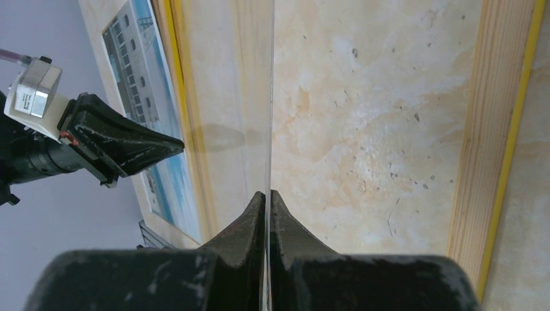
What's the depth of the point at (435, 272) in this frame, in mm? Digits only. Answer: 32
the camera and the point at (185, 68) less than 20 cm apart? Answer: No
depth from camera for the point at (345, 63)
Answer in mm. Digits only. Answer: 187
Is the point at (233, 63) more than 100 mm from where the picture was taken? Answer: Yes
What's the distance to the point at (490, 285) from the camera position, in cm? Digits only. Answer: 15.3
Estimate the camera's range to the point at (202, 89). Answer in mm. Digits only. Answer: 337
